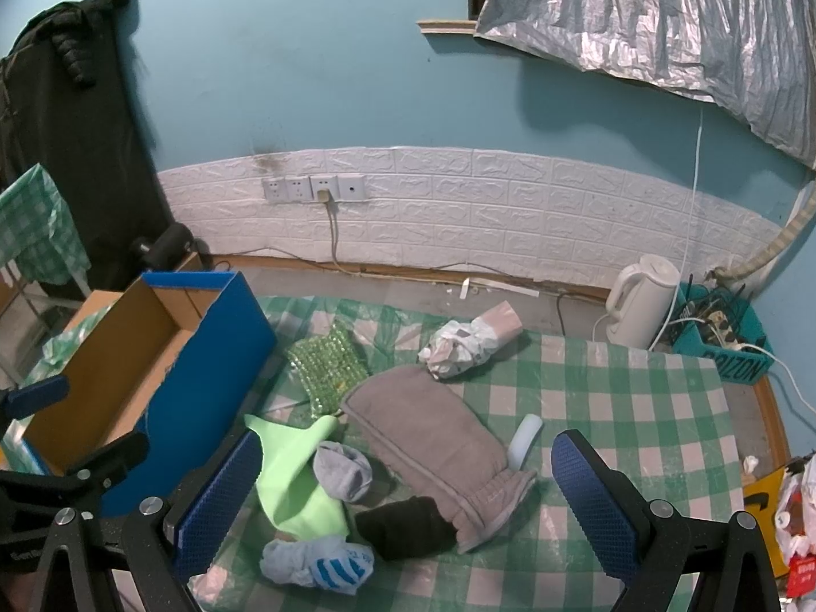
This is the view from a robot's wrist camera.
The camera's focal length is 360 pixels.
Input: Is the grey-brown towel at (419, 428) more than 20 centimetres in width? (Y/N)
Output: N
Input: what depth is the white kettle at
Round it. Write numbers in words.
Output: seventy-three centimetres
Input: Can you tell how far the light green cloth at (298, 506) is from the camera? Round it. Write numbers in words.
Output: twenty-nine centimetres
